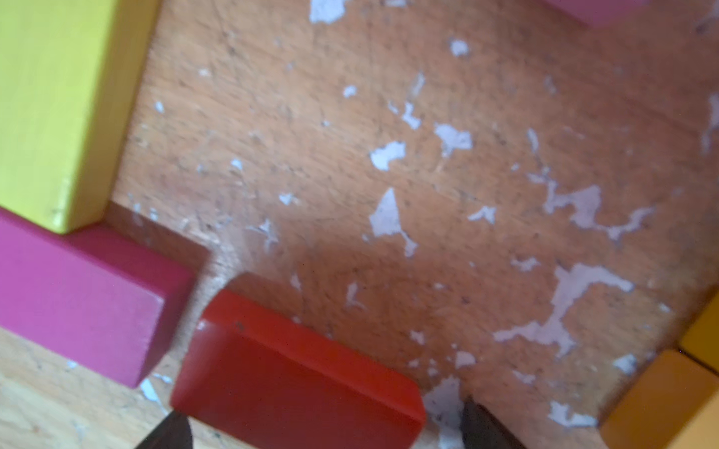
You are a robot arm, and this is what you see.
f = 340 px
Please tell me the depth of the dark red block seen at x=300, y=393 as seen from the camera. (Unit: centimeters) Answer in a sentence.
The dark red block seen at x=300, y=393 has a depth from the camera of 8.0 centimeters.
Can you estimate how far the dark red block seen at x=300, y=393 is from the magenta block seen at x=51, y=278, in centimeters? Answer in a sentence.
Taking depth into account, the magenta block seen at x=51, y=278 and the dark red block seen at x=300, y=393 are 6.5 centimeters apart.
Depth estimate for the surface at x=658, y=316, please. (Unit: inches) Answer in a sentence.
The camera sees the surface at x=658, y=316 at a depth of 3.7 inches.
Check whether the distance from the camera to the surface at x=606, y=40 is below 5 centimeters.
No.
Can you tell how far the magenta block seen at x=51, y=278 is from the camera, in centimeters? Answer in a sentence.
The depth of the magenta block seen at x=51, y=278 is 7.3 centimeters.
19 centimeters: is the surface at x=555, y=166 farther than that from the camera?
No.
